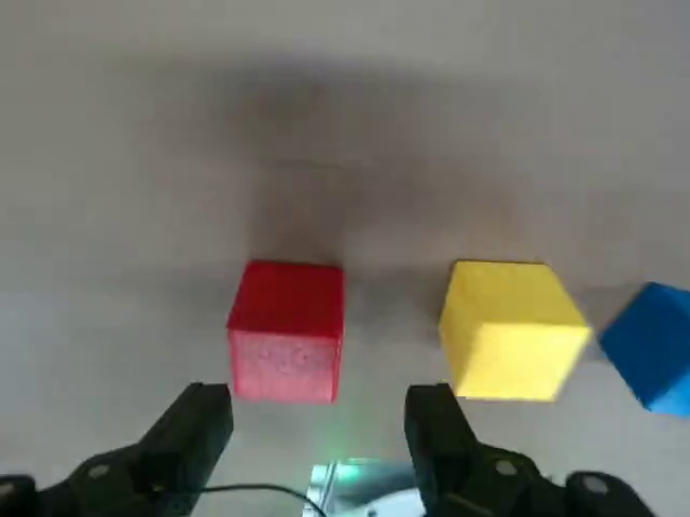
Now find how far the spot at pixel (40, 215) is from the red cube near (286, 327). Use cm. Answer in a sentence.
The Euclidean distance from the red cube near (286, 327) to the spot at pixel (40, 215) measures 13.0 cm.

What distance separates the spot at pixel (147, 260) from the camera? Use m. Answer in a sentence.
Along the camera's viewing axis, the spot at pixel (147, 260) is 0.208 m out.

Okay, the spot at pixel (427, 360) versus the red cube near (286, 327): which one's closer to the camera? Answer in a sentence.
In this photo, of the spot at pixel (427, 360) and the red cube near (286, 327), the one closer to the camera is the red cube near (286, 327).

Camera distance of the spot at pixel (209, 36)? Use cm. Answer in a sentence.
The spot at pixel (209, 36) has a depth from the camera of 15.3 cm.

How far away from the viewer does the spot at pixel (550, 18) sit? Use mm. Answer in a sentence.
Along the camera's viewing axis, the spot at pixel (550, 18) is 152 mm out.

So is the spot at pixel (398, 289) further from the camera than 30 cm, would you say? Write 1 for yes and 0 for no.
0

